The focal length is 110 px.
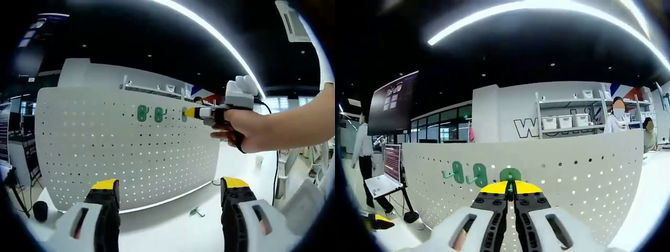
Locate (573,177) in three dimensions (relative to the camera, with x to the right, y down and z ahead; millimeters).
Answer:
(98, 74, 137)

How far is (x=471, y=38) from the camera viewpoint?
1.326m

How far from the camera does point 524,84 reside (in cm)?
280.3

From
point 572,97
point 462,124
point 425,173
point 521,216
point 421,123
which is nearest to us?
point 521,216

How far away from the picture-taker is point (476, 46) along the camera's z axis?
5.046 feet

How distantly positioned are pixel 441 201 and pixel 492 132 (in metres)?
2.438

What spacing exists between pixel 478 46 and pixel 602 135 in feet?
7.210

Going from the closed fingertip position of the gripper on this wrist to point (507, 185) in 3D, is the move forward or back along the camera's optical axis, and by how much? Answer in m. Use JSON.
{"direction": "back", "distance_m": 0.028}

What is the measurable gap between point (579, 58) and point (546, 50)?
837 millimetres

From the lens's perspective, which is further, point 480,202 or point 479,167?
point 479,167

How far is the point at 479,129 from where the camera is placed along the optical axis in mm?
2709

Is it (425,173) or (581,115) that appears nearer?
(425,173)

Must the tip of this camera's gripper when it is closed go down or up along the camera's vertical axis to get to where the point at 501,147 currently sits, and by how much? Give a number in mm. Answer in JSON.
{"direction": "up", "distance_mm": 28}

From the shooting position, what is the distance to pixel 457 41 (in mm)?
1326

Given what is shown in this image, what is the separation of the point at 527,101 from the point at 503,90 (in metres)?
0.761

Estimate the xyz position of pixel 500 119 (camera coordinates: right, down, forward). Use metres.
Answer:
(-0.225, -0.254, 2.828)

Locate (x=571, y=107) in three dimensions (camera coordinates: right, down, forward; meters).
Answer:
(1.545, -0.540, 2.378)

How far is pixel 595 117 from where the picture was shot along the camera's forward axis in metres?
2.206

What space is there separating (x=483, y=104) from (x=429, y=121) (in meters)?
3.075

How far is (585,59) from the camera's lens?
1.689 m

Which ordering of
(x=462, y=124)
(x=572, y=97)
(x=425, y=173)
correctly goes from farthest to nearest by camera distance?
(x=462, y=124) → (x=572, y=97) → (x=425, y=173)

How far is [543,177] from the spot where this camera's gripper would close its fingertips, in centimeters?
4.8

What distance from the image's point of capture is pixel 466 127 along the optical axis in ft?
11.426

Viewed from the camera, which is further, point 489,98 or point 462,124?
point 462,124

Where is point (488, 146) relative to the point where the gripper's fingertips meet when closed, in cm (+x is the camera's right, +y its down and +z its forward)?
(-4.4, -2.9, 4.5)

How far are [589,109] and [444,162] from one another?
314.1 cm

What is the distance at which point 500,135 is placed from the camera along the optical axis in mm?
2742
